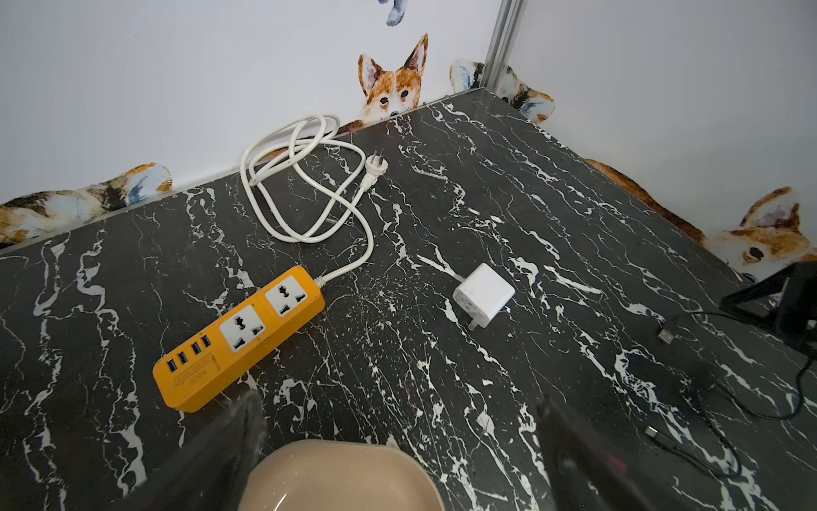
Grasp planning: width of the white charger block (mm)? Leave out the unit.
49
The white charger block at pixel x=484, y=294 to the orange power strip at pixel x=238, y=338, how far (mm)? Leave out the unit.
257
